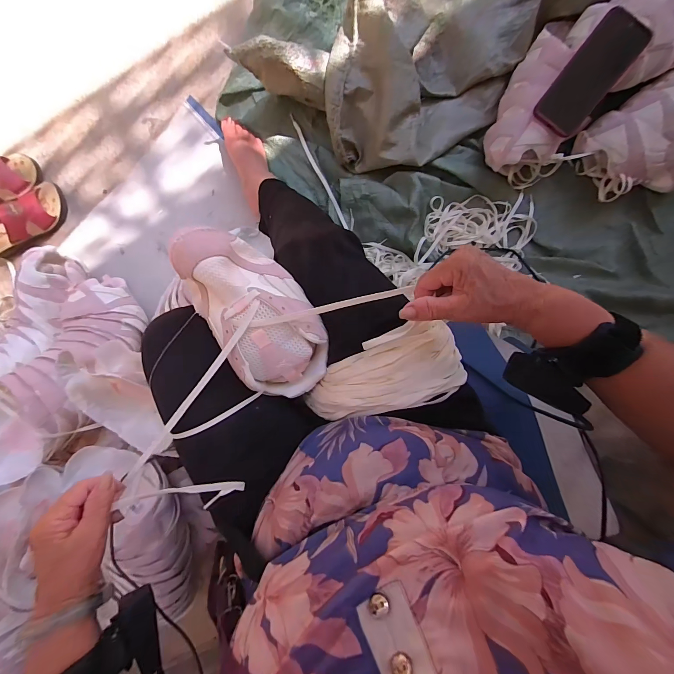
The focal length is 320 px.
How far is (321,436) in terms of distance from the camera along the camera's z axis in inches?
14.65

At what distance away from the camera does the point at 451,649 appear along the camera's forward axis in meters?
0.174

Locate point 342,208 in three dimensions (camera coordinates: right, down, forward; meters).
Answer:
(0.012, -0.280, 0.690)

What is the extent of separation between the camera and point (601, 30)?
1.639 ft

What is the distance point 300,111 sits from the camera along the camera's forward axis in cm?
69.2

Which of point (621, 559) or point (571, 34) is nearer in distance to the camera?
point (621, 559)

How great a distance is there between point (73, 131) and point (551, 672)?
111.3 cm

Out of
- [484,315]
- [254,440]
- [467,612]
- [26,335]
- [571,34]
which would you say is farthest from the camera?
[26,335]

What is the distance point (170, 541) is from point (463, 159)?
0.958m

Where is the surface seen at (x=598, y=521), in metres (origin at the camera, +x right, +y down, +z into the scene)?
(0.330, 0.232, 0.400)

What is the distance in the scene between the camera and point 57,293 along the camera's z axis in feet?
2.071

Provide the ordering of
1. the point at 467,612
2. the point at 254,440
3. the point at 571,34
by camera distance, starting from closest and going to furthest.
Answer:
the point at 467,612, the point at 254,440, the point at 571,34

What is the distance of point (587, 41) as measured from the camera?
513 mm

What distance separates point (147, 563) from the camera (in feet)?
1.885

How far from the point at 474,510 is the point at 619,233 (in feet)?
2.233

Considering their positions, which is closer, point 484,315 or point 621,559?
point 621,559

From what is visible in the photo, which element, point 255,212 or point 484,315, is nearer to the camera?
point 484,315

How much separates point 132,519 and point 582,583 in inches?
27.55

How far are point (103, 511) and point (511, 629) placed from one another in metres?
0.353

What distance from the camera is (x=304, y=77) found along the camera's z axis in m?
0.580

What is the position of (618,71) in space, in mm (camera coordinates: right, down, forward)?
(456, -430, 513)

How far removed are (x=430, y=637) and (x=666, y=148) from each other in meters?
0.837

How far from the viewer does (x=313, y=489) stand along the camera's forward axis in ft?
1.008
